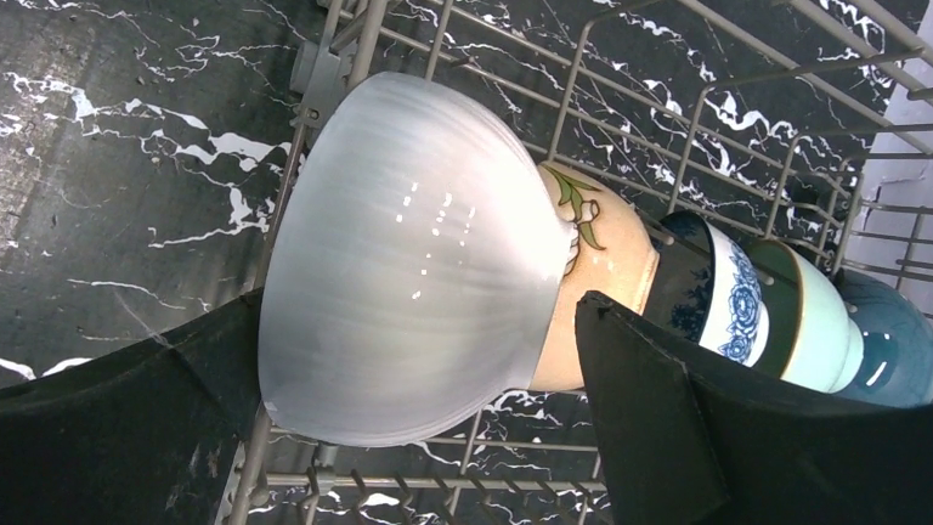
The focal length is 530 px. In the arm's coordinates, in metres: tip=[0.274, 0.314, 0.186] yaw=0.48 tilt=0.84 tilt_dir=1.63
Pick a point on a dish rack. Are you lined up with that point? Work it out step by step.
Dish rack: pixel (491, 501)
Going straight down, the gripper lands at: (423, 301)
Offset right in the image ≈ 0.124 m
Offset up in the image ≈ -0.204 m
Image right, in the arm's axes = (cos(yaw), sin(yaw)) = (cos(0.48), sin(0.48)) = (0.887, 0.462)
Image up, in the arm's axes = (-sin(yaw), cos(yaw)) = (-0.462, 0.887)
Move = offset right × image right + offset up × image up = 0.124 × (0.887, 0.462) + (-0.204) × (-0.462, 0.887) = (0.204, -0.124) m
Target = tip + move = (0.274, 0.314) + (0.204, -0.124) = (0.478, 0.190) m
Length of the move = √(0.204² + (-0.124)²) = 0.239 m
Lined up (within 0.02 m)? 0.239 ≥ 0.02, so no
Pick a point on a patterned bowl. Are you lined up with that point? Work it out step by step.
Patterned bowl: pixel (706, 305)
Going straight down, the gripper lands at: (423, 301)
Offset right in the image ≈ 0.162 m
Offset up in the image ≈ -0.028 m
Image right, in the arm's axes = (cos(yaw), sin(yaw)) = (cos(0.48), sin(0.48)) = (0.887, 0.462)
Image up, in the arm's axes = (-sin(yaw), cos(yaw)) = (-0.462, 0.887)
Move = offset right × image right + offset up × image up = 0.162 × (0.887, 0.462) + (-0.028) × (-0.462, 0.887) = (0.157, 0.050) m
Target = tip + move = (0.274, 0.314) + (0.157, 0.050) = (0.431, 0.364) m
Length of the move = √(0.157² + 0.050²) = 0.165 m
Lined up (within 0.02 m)? 0.165 ≥ 0.02, so no
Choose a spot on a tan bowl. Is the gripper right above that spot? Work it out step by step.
Tan bowl: pixel (612, 257)
Going straight down, the gripper lands at: (423, 301)
Offset right in the image ≈ 0.100 m
Offset up in the image ≈ 0.001 m
Image right, in the arm's axes = (cos(yaw), sin(yaw)) = (cos(0.48), sin(0.48)) = (0.887, 0.462)
Image up, in the arm's axes = (-sin(yaw), cos(yaw)) = (-0.462, 0.887)
Move = offset right × image right + offset up × image up = 0.100 × (0.887, 0.462) + 0.001 × (-0.462, 0.887) = (0.088, 0.047) m
Target = tip + move = (0.274, 0.314) + (0.088, 0.047) = (0.362, 0.361) m
Length of the move = √(0.088² + 0.047²) = 0.100 m
Lined up (within 0.02 m)? 0.100 ≥ 0.02, so no
